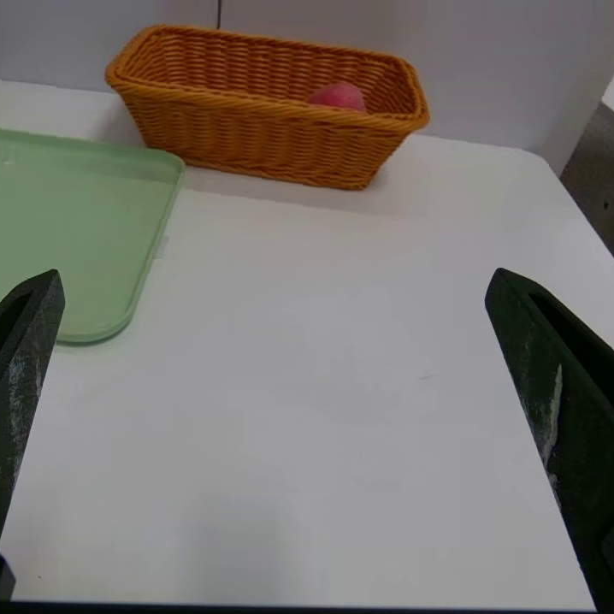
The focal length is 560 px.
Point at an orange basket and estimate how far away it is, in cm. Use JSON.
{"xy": [286, 146], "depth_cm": 51.4}
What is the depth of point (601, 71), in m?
0.604
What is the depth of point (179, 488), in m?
0.291
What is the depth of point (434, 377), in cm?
36.7
